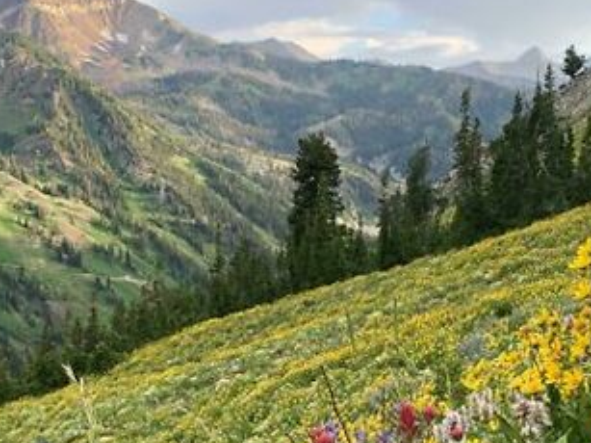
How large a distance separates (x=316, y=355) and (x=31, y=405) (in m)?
20.9

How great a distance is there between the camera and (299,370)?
19.8 metres

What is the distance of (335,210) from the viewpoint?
243ft

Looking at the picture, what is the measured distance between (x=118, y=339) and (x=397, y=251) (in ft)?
76.0

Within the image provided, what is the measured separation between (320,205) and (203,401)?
51012 millimetres

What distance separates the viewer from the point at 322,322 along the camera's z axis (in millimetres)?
29065

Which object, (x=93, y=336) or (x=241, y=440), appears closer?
(x=241, y=440)

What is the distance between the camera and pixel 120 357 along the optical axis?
1843 inches

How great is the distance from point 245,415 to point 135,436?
14.5ft

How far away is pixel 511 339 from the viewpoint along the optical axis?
12.0 meters

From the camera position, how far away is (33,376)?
202 ft

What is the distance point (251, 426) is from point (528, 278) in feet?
30.7

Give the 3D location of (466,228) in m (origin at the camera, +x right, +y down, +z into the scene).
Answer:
(11.80, 0.51, 62.41)

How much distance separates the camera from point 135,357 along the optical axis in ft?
141

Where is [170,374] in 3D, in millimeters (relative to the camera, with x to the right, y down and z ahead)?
(-4224, 5164, 29571)

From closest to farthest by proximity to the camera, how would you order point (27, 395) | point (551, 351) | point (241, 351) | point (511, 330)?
point (551, 351) → point (511, 330) → point (241, 351) → point (27, 395)

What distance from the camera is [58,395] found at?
3731cm

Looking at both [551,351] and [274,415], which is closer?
[551,351]

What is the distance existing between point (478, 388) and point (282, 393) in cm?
1291

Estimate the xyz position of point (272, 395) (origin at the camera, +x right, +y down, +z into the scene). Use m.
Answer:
(-0.49, 3.67, 18.56)

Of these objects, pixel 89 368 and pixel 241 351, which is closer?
pixel 241 351

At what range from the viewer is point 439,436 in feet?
15.8

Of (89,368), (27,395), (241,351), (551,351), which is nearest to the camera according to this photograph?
(551,351)
